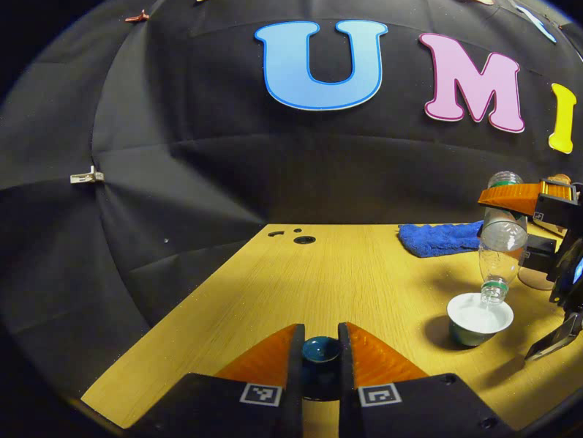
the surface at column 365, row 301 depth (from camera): 30.8 cm
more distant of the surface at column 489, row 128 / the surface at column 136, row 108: the surface at column 136, row 108
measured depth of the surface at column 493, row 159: 45.8 cm
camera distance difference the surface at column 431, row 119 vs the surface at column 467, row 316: 27.6 cm
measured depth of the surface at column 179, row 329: 25.7 cm
